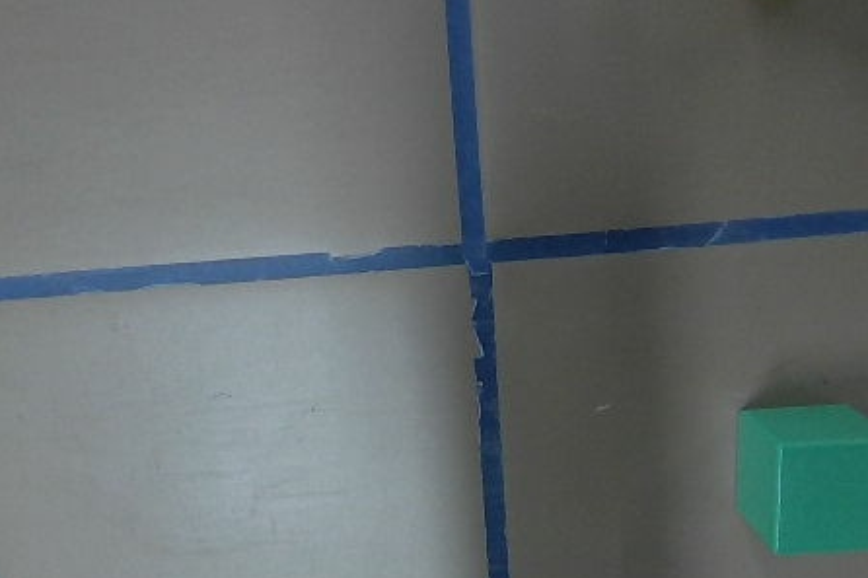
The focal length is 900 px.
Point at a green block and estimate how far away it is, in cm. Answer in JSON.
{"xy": [816, 466], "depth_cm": 36.1}
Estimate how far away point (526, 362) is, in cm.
40.0
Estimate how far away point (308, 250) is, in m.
0.386
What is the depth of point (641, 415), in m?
0.407
